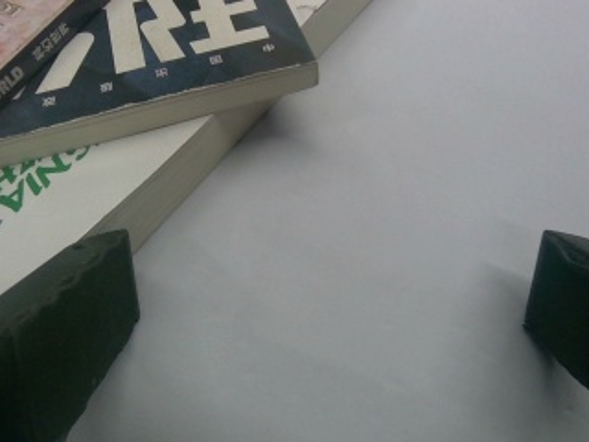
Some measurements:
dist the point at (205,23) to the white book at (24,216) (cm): 6.4
